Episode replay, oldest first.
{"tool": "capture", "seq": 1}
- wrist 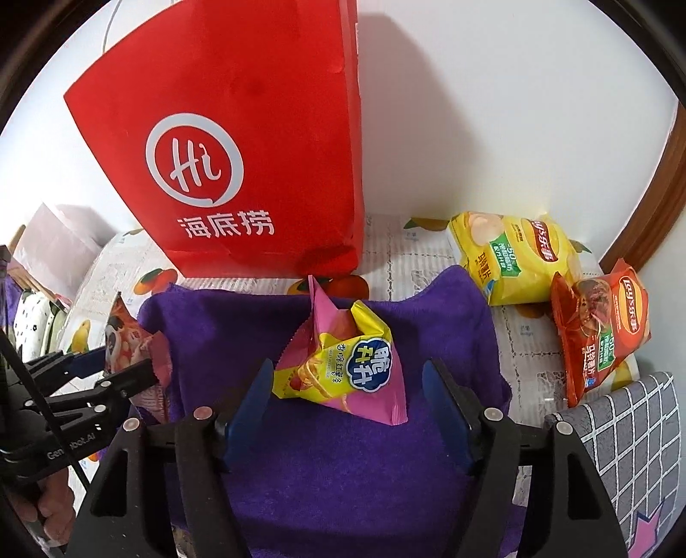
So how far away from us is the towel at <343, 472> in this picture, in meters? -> 0.165
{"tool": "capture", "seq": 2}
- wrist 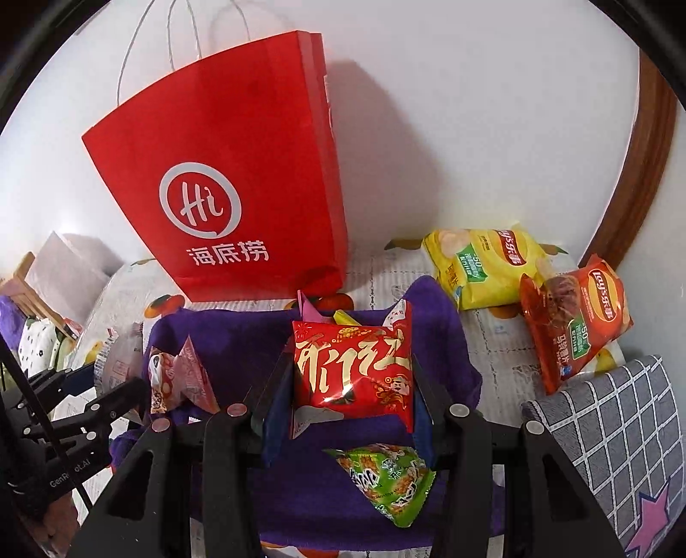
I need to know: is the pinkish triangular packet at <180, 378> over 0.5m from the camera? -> No
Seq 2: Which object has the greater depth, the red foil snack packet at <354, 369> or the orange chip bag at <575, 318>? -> orange chip bag
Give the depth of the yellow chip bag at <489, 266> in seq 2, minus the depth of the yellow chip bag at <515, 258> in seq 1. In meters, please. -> 0.044
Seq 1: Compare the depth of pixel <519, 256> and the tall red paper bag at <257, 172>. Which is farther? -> pixel <519, 256>
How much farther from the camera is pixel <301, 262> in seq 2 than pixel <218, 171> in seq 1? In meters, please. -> 0.106
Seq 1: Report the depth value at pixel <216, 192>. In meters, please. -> 0.170
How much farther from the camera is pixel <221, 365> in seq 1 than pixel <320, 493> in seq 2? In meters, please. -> 0.045
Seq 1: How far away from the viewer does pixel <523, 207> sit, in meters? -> 0.289
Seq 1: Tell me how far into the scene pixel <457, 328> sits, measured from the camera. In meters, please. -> 0.206
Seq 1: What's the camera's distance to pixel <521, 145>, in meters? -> 0.218
